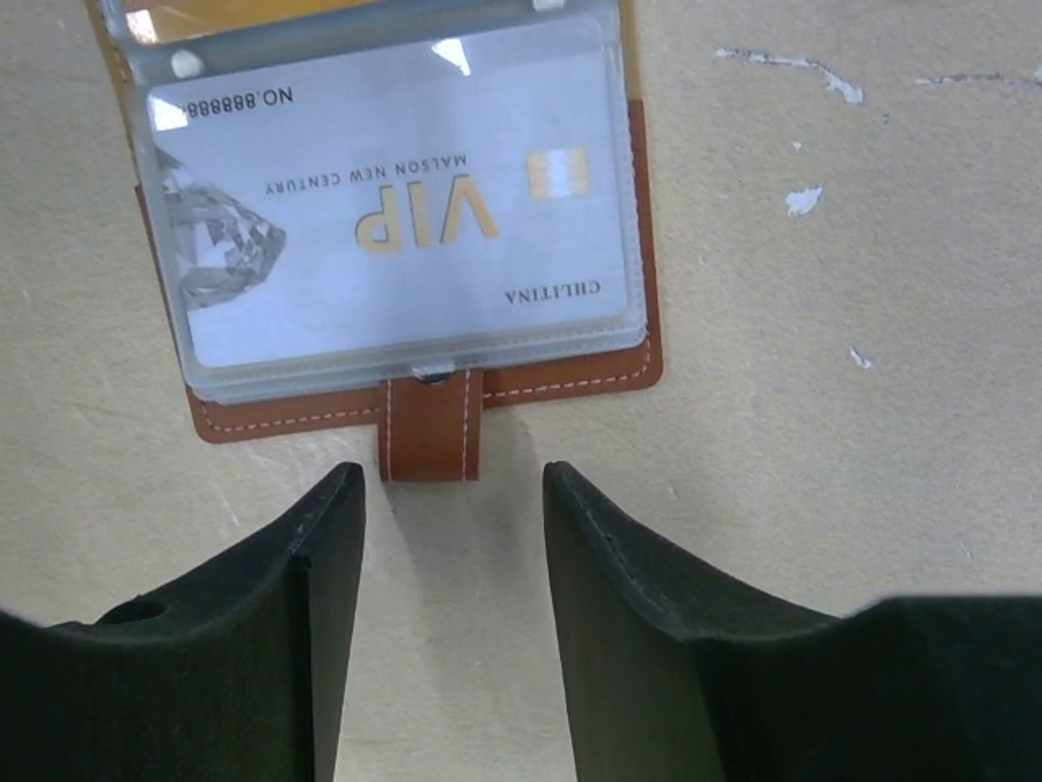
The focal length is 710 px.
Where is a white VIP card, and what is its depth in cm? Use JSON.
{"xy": [401, 212], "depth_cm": 13.7}
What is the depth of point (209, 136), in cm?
13.5
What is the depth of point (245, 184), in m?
0.137
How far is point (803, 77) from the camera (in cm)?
13.6
